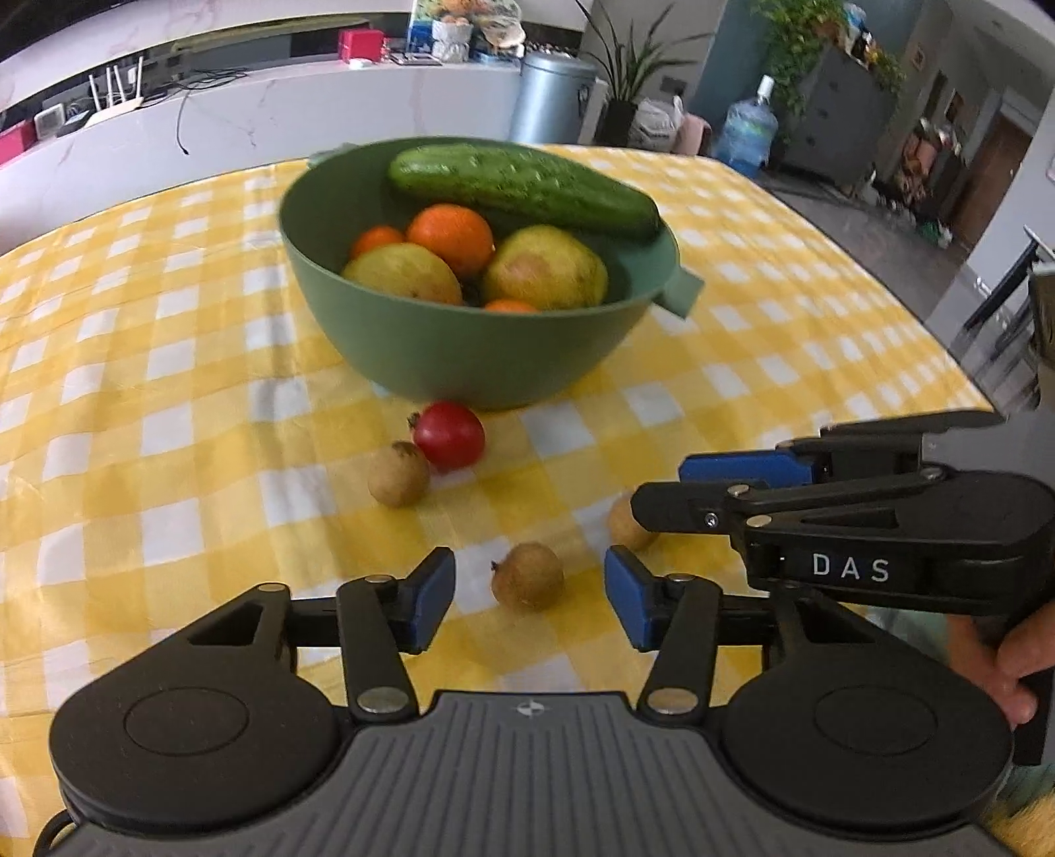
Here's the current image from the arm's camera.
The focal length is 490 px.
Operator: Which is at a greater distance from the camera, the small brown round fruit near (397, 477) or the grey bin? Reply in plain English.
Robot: It would be the grey bin.
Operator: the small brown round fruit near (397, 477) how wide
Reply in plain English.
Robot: About 2.6 cm across.
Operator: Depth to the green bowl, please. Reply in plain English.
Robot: 17.8 cm from the camera.
